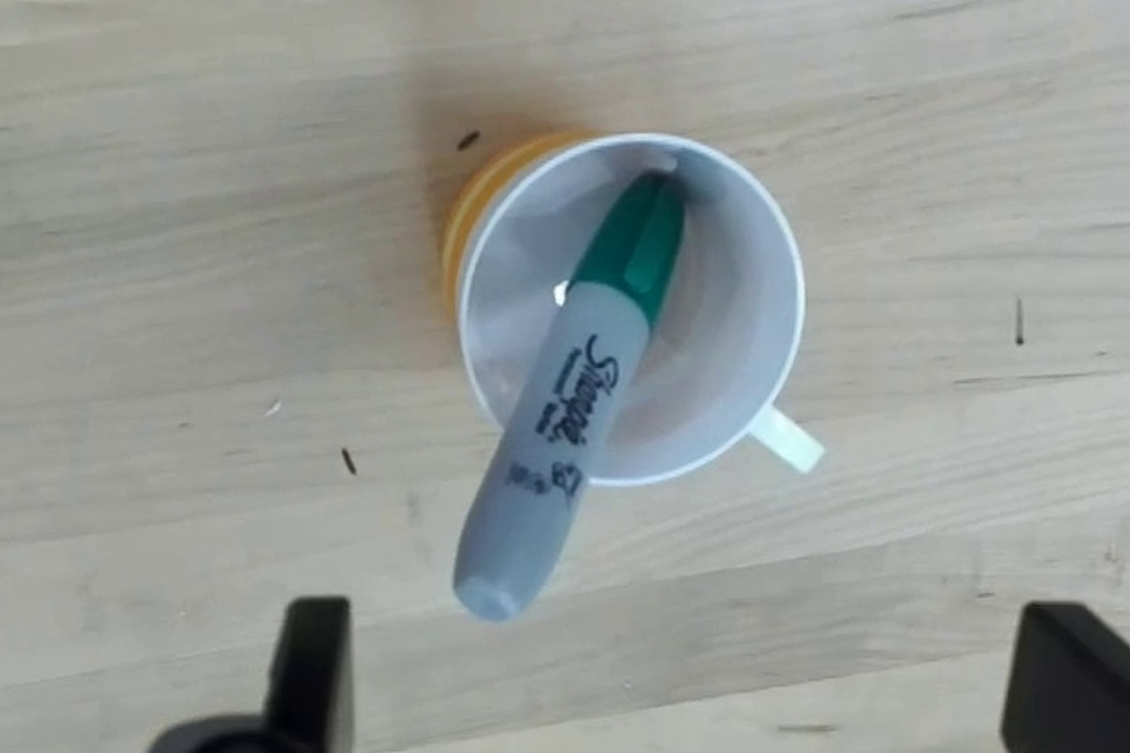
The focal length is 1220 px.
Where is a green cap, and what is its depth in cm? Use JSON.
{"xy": [635, 250], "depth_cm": 28.1}
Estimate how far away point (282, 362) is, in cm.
33.3
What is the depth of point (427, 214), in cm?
32.3
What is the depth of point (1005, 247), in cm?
34.3
